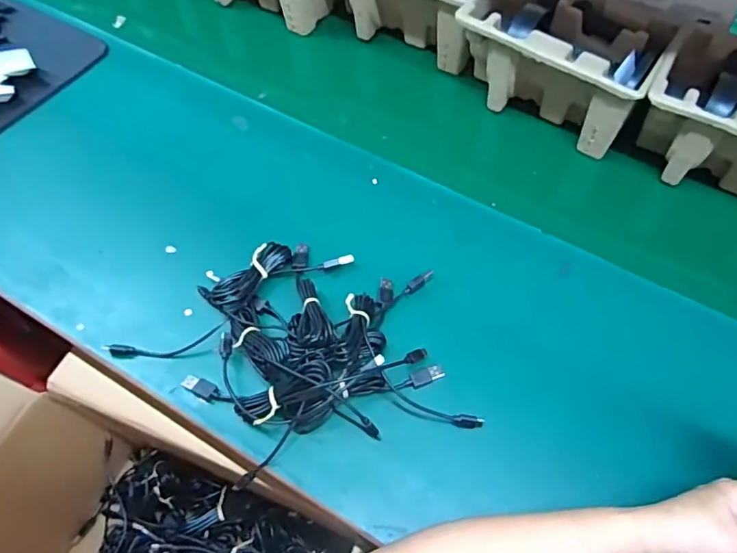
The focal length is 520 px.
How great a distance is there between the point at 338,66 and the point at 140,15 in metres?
0.392

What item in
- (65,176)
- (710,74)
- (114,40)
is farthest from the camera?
(114,40)

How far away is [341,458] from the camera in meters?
0.447

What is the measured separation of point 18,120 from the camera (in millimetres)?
694

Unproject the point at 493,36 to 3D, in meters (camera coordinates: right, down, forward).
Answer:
(0.139, -0.263, 0.577)

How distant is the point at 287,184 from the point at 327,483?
339 mm

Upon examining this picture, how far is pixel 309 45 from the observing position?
808mm

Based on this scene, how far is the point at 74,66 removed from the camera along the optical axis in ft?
2.438

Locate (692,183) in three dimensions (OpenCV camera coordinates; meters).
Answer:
(0.389, -0.111, 0.596)

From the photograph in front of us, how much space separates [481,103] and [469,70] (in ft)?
0.143

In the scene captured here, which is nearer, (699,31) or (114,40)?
(699,31)

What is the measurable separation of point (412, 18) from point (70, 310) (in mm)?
544

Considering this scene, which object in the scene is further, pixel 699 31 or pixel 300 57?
pixel 300 57

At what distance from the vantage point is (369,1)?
702 mm

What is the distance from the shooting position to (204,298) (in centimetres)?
53.5

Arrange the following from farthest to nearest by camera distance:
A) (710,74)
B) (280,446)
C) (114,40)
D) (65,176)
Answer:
(114,40) → (65,176) → (710,74) → (280,446)

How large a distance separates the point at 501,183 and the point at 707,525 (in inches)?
20.24

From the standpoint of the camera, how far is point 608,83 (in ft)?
1.729

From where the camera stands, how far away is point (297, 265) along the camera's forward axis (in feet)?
1.796

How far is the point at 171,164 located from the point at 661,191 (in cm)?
59.7

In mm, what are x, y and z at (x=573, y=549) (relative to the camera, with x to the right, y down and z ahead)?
(143, 190, 344)

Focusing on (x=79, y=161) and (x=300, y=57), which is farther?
(x=300, y=57)

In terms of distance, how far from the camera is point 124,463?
2.396 ft
